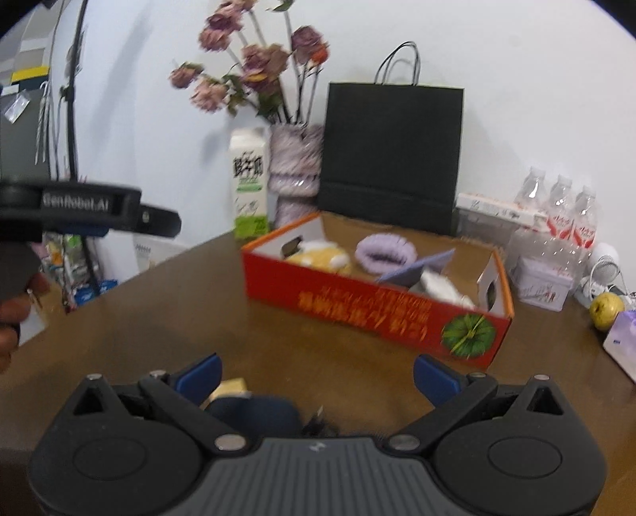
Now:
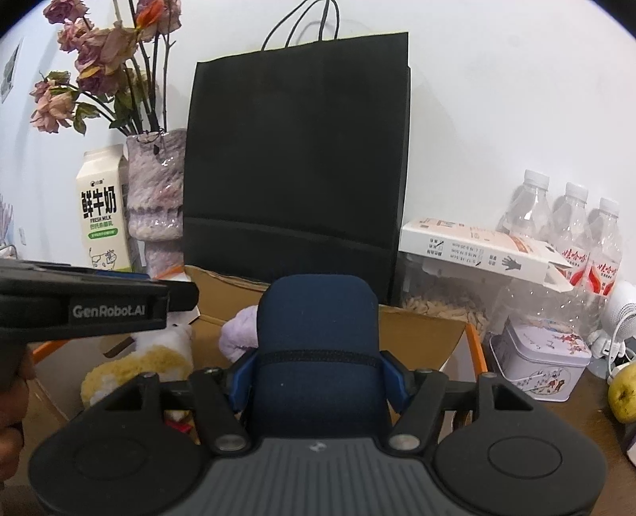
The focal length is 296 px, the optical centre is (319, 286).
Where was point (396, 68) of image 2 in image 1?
[456, 108]
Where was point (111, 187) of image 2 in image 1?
[260, 157]
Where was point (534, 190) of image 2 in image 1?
[536, 179]
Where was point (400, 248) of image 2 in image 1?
[456, 206]
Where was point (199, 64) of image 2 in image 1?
[331, 84]
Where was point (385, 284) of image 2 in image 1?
[448, 225]
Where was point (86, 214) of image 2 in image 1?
[237, 174]
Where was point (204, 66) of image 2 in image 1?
[336, 86]
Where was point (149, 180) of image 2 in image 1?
[295, 155]
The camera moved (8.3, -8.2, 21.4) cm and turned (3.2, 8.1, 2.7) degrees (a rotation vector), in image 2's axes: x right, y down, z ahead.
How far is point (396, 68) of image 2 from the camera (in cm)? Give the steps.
Same point in image 1: (456, 108)
Lens distortion: too large to triangulate
Depth by eye: about 18.9 cm
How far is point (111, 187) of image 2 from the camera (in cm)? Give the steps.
Same point in image 1: (260, 157)
Lens distortion: too large to triangulate
Depth by eye: about 32.1 cm
